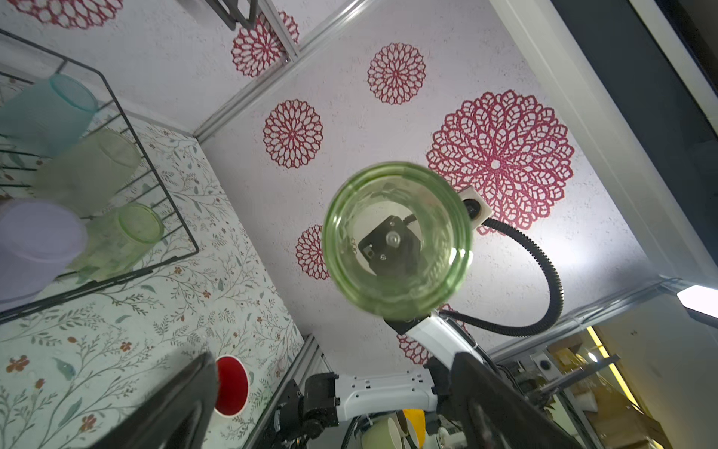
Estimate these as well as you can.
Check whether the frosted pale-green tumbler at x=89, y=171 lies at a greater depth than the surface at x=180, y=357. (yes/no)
no
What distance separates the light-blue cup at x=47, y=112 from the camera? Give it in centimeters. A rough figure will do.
Estimated at 34 cm.
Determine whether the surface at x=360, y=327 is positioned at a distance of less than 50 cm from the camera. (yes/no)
no
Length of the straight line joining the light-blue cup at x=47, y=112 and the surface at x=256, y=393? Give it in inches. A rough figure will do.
Roughly 22 in in a straight line.
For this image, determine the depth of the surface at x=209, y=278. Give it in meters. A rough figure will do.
Maybe 0.57 m.
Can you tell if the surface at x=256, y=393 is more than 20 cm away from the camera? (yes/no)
yes
